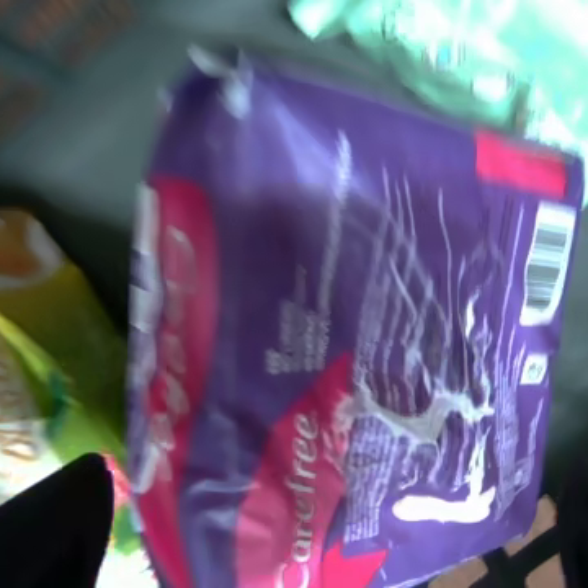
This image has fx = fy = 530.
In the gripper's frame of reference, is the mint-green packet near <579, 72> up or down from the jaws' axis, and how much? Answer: The gripper's vertical error to the mint-green packet near <579, 72>, expressed in its own frame, is 0.063 m up.
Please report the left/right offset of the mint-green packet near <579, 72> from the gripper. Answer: It comes to 0.080 m right.
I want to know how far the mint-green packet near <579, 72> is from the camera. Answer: The mint-green packet near <579, 72> sits about 0.165 m away.
